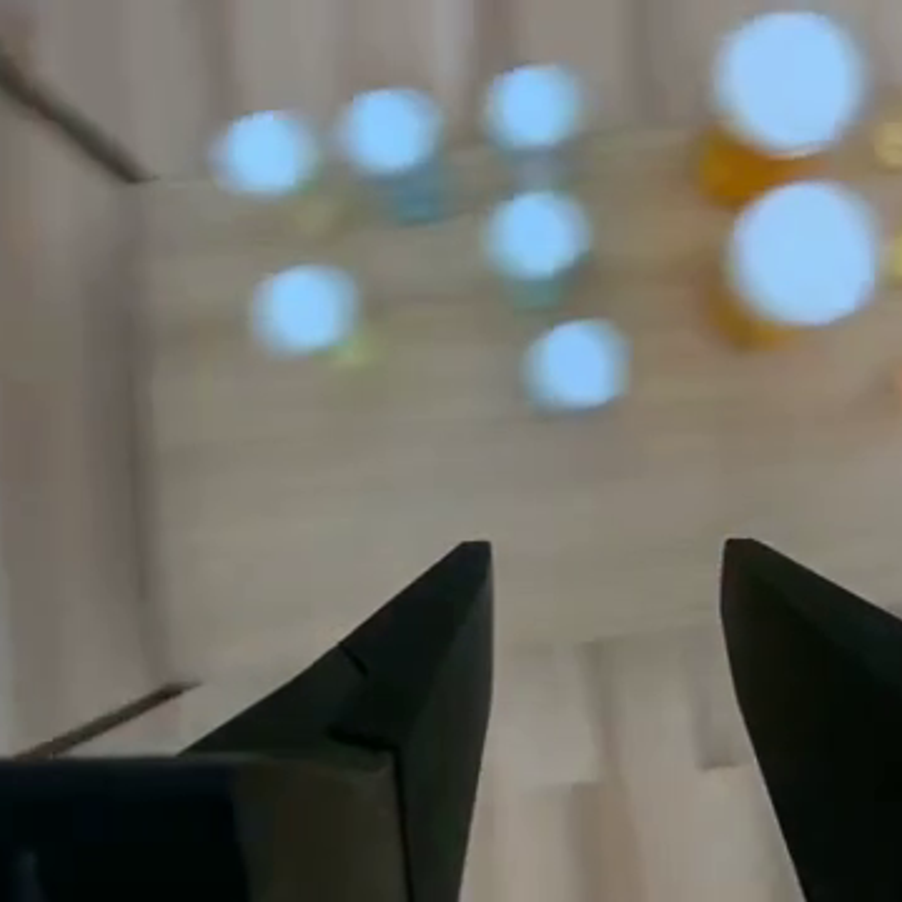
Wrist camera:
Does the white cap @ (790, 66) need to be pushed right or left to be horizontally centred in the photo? left
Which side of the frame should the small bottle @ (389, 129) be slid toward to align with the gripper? right
